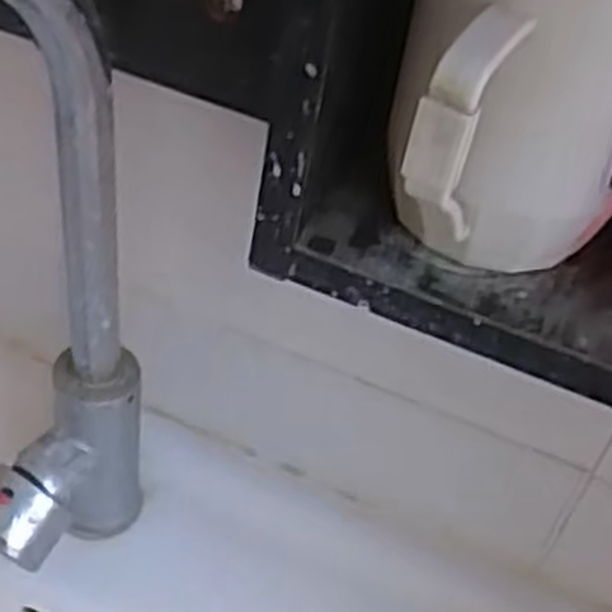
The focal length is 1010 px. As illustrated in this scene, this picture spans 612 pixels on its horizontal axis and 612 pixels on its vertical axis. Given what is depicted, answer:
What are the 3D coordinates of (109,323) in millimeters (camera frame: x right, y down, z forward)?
(-89, 8, 452)

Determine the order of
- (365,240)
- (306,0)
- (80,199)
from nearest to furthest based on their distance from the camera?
(306,0), (365,240), (80,199)

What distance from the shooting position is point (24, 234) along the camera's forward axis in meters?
0.530

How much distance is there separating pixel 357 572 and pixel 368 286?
260 millimetres

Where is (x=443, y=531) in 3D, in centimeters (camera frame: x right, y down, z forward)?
(7.3, 12.1, 54.3)

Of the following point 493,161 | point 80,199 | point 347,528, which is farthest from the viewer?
point 347,528

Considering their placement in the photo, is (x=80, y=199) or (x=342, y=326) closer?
(x=80, y=199)

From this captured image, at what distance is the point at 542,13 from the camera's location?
27.9 cm

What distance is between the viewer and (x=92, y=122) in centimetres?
38.0

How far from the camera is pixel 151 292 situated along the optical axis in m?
0.521

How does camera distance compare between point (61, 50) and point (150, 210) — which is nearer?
point (61, 50)

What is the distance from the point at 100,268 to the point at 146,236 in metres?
0.076

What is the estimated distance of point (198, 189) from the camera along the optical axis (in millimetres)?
467

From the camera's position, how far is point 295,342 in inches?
19.62

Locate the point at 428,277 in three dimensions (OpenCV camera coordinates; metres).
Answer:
(0.039, -0.009, 0.338)

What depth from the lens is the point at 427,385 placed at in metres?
0.487

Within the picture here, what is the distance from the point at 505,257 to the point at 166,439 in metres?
0.292

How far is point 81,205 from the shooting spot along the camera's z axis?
408 millimetres

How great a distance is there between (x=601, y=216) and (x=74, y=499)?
0.910ft

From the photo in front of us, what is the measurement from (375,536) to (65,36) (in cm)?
32.3

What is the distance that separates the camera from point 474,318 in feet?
1.074

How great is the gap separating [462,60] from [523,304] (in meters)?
0.096

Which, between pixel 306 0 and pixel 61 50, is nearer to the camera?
pixel 306 0
